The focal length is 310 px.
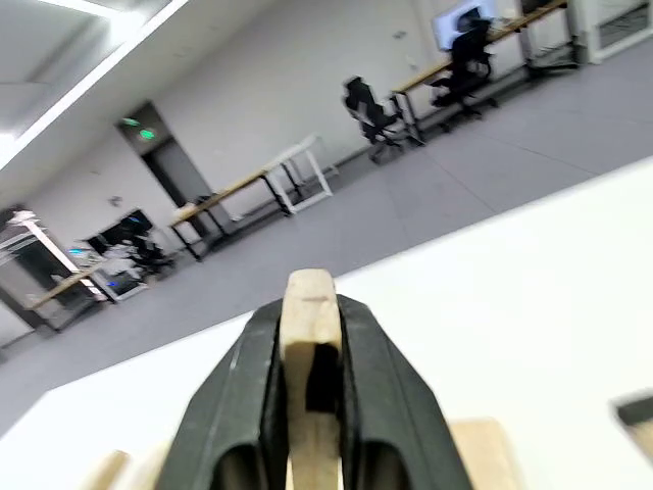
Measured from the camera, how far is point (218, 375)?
0.063 meters

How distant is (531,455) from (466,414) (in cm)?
4.5

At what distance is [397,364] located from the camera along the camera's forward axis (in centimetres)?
6.4

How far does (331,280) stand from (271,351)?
0.029m

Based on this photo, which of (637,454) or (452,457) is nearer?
(452,457)

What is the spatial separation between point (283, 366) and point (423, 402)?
1.16 inches

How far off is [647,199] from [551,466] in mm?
286

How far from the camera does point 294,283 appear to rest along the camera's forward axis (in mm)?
86

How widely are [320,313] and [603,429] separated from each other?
0.212 metres

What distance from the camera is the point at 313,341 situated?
0.217ft

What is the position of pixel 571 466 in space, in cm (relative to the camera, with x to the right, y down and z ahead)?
(14.1, 11.0, 17.3)

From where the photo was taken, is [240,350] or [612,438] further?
[612,438]

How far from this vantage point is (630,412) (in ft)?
0.582

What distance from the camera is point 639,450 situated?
16.2cm

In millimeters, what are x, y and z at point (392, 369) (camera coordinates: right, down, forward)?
(14, 20, 63)

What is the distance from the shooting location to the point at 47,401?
0.729m

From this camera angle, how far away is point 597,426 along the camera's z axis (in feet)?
0.595

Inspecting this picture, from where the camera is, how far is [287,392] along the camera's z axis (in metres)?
0.070

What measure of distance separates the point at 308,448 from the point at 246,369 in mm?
29

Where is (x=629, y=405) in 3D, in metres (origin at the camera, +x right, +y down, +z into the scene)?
(0.183, 0.080, 0.181)
